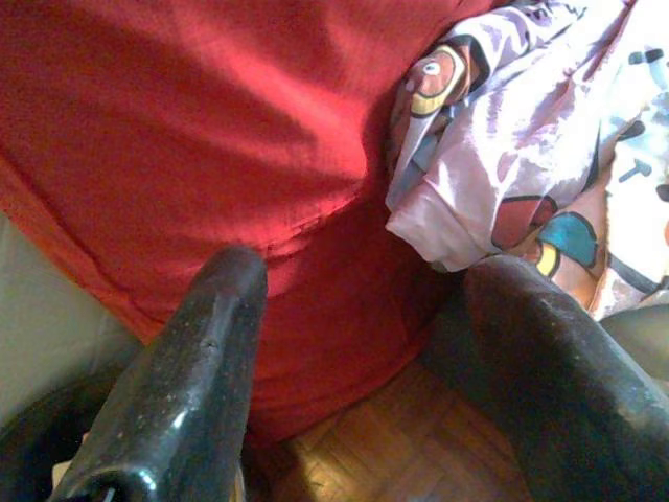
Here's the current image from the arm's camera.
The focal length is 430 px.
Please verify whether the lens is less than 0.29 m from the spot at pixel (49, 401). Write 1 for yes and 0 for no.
0

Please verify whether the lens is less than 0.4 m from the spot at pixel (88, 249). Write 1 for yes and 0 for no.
1

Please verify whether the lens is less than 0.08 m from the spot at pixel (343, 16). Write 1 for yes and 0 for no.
0

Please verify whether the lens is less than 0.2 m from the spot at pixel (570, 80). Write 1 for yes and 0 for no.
0

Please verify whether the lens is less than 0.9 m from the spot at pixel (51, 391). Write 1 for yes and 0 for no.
1

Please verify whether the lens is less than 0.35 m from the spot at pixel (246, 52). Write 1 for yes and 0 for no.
1

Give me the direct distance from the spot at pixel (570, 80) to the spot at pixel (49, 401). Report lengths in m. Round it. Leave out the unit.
0.62

